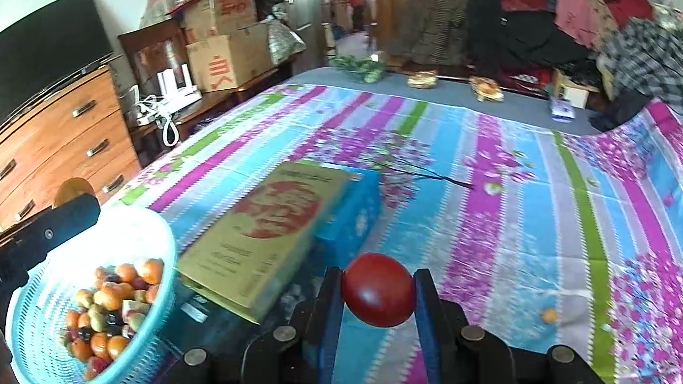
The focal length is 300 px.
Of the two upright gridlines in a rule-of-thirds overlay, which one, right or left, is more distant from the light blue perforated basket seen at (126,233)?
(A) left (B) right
B
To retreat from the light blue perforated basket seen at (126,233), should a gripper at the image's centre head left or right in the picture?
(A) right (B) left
A
